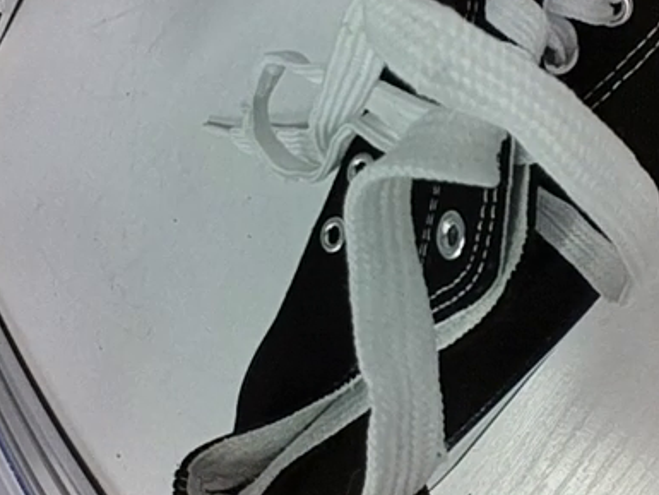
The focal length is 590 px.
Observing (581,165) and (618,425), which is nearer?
(581,165)

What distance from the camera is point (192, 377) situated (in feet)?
0.771

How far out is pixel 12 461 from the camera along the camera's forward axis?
33.6 cm

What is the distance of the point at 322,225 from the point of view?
0.497ft

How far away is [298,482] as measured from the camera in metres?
0.146

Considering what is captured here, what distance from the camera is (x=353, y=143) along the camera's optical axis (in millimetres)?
130

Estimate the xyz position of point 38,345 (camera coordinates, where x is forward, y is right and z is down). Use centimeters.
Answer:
(32.7, -17.6, 6.1)

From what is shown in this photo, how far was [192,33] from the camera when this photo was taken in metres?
0.233

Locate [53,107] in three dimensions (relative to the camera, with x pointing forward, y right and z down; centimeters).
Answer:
(31.2, -16.2, -7.8)

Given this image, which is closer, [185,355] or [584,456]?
[584,456]

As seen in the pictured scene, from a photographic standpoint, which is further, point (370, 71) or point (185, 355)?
point (185, 355)

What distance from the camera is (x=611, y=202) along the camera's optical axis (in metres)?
0.078

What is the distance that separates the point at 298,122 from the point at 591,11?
0.112 metres

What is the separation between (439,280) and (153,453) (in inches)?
7.80

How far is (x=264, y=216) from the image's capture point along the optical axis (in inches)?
8.18

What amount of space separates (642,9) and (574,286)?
6.1 cm

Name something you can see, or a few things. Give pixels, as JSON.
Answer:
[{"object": "white lace", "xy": [406, 346]}]

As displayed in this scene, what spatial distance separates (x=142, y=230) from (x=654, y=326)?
0.206 m
